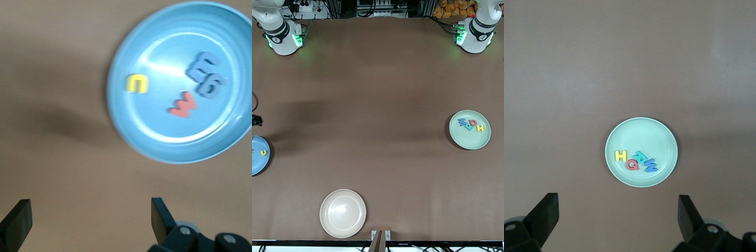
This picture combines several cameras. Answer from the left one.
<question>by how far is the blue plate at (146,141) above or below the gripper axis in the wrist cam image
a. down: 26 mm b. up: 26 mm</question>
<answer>b.</answer>
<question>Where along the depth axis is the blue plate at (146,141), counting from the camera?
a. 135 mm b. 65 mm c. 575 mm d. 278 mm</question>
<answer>d.</answer>
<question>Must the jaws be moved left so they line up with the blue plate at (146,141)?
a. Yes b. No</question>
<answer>b.</answer>
